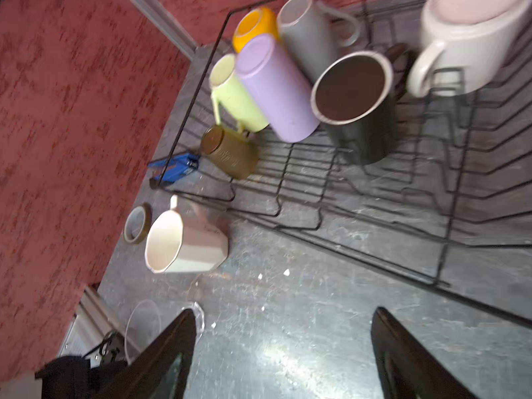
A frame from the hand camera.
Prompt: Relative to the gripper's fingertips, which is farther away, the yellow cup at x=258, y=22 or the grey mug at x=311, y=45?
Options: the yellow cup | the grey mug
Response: the yellow cup

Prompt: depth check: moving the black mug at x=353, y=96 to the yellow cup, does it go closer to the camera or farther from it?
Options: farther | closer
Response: farther

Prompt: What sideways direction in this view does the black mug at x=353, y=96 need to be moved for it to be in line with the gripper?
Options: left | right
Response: left

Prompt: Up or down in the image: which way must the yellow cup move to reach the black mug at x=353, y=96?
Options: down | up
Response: down

